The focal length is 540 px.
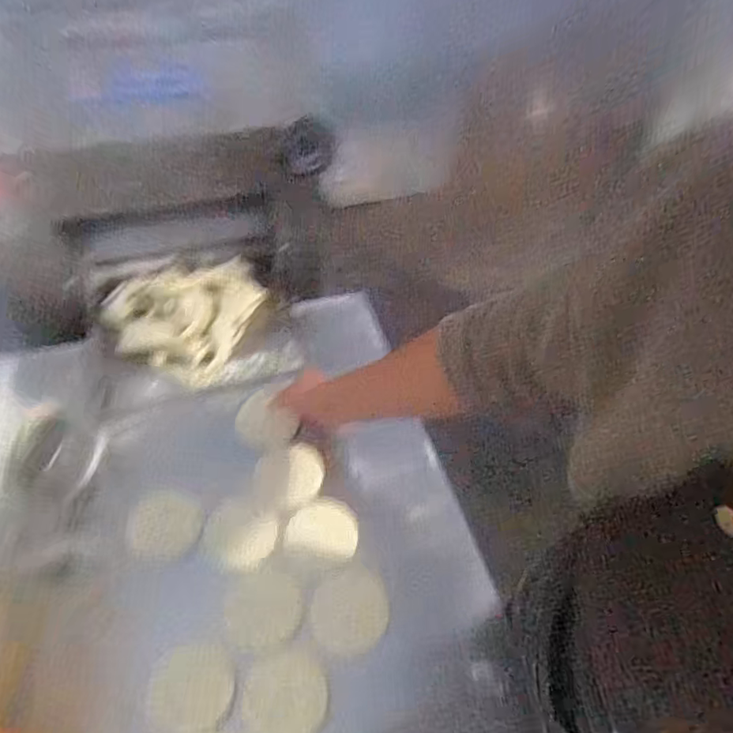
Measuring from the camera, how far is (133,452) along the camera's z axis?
802mm

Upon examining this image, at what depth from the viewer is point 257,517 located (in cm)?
76.5

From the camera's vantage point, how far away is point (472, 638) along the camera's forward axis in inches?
26.62

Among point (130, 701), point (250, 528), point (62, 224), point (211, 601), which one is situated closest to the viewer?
point (130, 701)

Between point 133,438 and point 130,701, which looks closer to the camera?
point 130,701

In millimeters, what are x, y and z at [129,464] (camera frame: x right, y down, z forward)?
(-348, 143, 796)

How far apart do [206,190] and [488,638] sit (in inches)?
32.77

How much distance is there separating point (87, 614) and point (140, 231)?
2.234 feet

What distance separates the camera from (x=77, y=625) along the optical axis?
62.9 centimetres

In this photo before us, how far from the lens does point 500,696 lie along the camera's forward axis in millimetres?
640

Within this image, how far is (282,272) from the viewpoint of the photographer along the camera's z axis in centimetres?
110.8

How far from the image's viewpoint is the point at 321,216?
1129 mm

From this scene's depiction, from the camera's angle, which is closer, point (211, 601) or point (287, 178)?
point (211, 601)

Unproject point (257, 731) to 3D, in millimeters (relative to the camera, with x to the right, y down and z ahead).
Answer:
(-121, 403, 596)

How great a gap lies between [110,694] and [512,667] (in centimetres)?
46.6

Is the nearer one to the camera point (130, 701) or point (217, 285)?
point (130, 701)

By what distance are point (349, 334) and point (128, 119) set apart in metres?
0.457

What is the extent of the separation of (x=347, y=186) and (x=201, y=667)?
2.717 feet

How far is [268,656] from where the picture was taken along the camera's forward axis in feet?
2.138

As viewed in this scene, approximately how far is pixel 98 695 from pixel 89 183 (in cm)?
74.7

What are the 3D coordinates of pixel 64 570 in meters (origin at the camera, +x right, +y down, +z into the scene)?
(-0.366, 0.247, 0.654)

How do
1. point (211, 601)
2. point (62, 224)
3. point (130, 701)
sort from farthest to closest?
1. point (62, 224)
2. point (211, 601)
3. point (130, 701)

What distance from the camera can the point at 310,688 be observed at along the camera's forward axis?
633 mm
